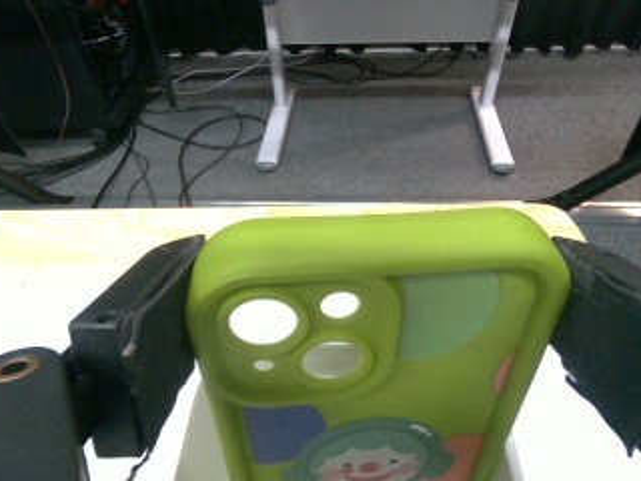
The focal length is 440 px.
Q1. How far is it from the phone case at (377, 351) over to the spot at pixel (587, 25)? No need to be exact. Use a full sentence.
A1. A string stretched from the phone case at (377, 351) to the spot at pixel (587, 25) would measure 2.2 m.

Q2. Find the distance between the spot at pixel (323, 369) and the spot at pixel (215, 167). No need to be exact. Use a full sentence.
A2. The real-world distance between the spot at pixel (323, 369) and the spot at pixel (215, 167) is approximately 1.4 m.

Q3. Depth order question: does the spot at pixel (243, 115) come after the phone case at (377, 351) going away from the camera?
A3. Yes.

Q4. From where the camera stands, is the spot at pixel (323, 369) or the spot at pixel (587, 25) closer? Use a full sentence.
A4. Out of the spot at pixel (323, 369) and the spot at pixel (587, 25), closest to the camera is the spot at pixel (323, 369).

